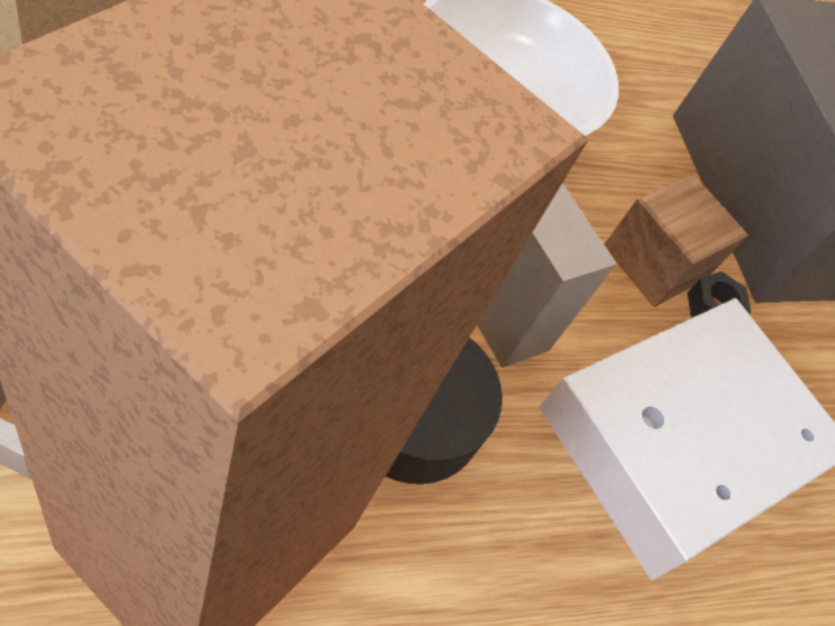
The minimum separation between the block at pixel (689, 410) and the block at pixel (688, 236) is 1.5 cm.
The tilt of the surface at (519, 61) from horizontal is 1 deg.
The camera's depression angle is 55 deg.
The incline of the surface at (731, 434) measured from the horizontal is 0 deg.
